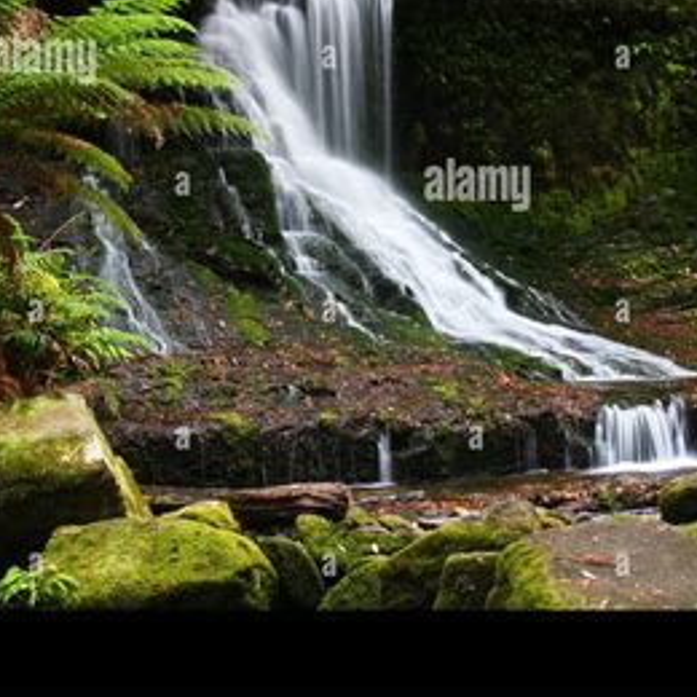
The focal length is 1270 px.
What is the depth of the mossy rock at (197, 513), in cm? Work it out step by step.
Edges: (165, 512), (240, 529)
Actual size: about 31.4 cm
Apparent size = sqrt((240 - 165)^2 + (529 - 512)^2) = 77 px
Depth = focal length * actual size / apparent size = 1270 * 31.4 / 77 = 517.9 cm
